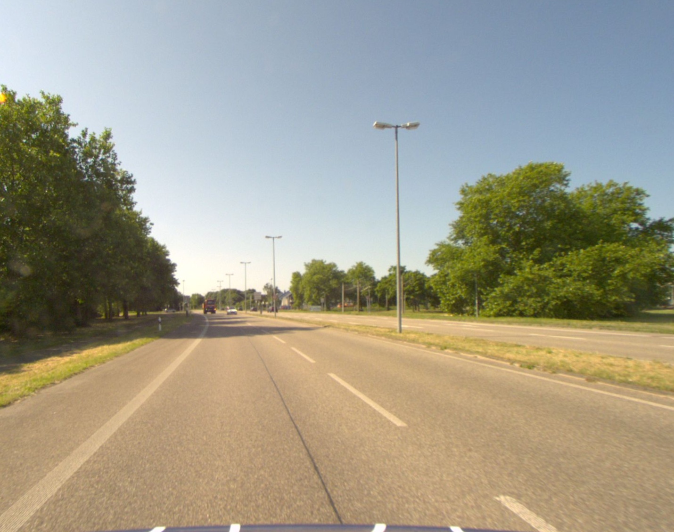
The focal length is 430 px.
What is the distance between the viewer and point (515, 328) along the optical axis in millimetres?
27821

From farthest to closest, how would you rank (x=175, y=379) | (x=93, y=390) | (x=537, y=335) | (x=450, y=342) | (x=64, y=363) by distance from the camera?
1. (x=537, y=335)
2. (x=450, y=342)
3. (x=64, y=363)
4. (x=175, y=379)
5. (x=93, y=390)

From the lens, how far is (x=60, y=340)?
24392 mm

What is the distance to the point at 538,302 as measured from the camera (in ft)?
145

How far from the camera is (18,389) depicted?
7.89m

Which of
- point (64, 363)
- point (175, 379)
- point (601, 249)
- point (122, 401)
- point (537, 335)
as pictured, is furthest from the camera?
point (601, 249)

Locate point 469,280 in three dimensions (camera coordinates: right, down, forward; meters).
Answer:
(12.50, 1.73, 48.01)

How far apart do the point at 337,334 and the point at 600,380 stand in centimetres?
1421

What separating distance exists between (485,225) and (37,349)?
43.9 metres

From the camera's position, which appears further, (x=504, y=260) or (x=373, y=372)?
(x=504, y=260)

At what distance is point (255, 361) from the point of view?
12209 mm

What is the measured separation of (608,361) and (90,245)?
83.5 feet

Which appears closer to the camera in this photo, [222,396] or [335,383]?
[222,396]

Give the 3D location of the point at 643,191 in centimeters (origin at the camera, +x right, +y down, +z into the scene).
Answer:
(3444, -819, 6202)

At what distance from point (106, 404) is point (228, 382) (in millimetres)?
2717

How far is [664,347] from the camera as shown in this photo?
1719cm

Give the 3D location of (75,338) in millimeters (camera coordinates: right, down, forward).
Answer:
(-17924, 4826, 25823)

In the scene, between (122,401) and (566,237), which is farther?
(566,237)

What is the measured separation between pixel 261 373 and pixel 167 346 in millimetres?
8970

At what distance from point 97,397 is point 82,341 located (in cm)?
2108

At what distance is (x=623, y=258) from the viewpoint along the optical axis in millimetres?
45735

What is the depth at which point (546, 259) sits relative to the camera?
48842 millimetres

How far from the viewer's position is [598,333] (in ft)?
79.4
